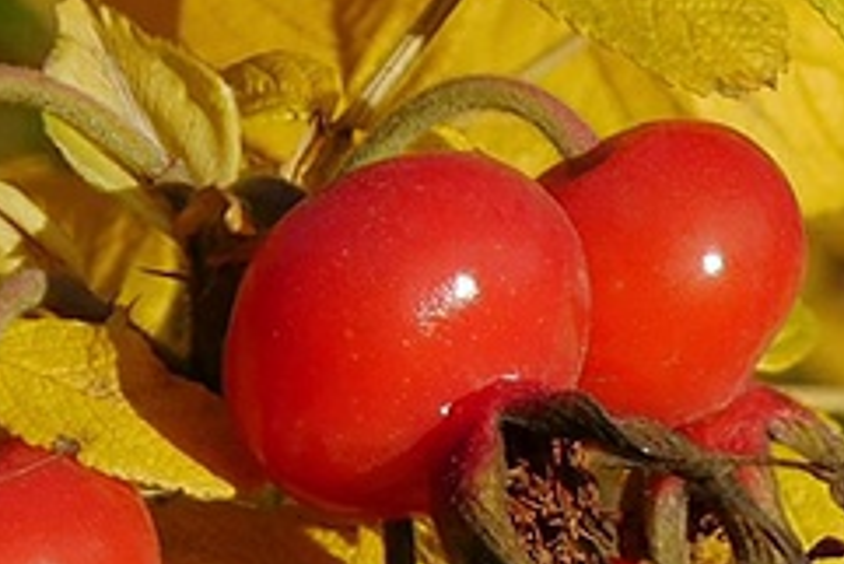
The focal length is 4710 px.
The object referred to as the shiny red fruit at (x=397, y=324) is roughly 2.4 centimetres long.
